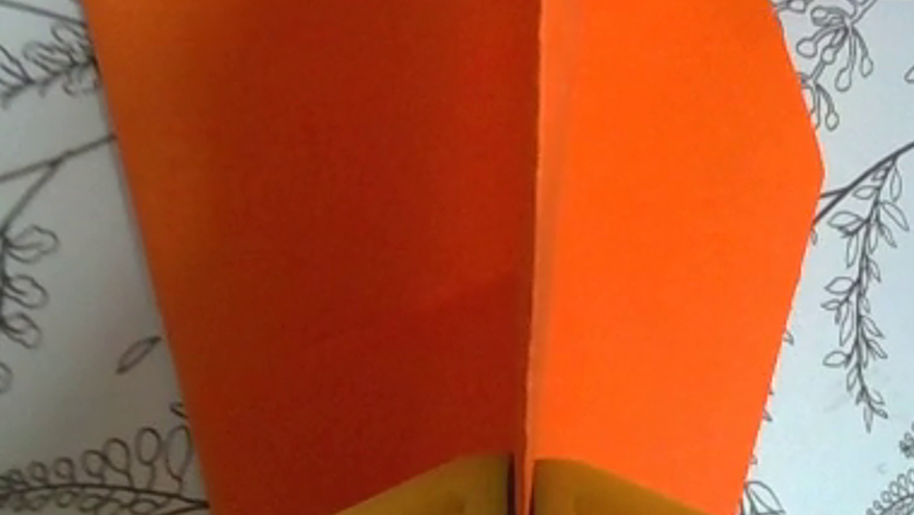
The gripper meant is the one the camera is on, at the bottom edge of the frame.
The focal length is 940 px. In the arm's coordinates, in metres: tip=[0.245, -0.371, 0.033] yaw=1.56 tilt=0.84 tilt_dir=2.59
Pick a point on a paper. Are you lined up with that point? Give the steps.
Paper: pixel (352, 66)
Going straight down, the gripper lands at: (445, 491)
Error right in the image ≈ -0.014 m
Error up in the image ≈ 0.049 m
Image right, in the arm's axes = (cos(yaw), sin(yaw)) = (cos(1.56), sin(1.56)) = (0.011, 1.000)
Image up, in the arm's axes = (-sin(yaw), cos(yaw)) = (-1.000, 0.011)
Move = error right * image right + error up * image up = -0.014 * (0.011, 1.000) + 0.049 * (-1.000, 0.011) = (-0.049, -0.013) m
Target = tip + move = (0.245, -0.371) + (-0.049, -0.013) = (0.196, -0.384) m
Distance to move = sqrt((-0.049)^2 + (-0.013)^2) = 0.051 m
Lined up (within 0.02 m)? 0.051 >= 0.02, so no
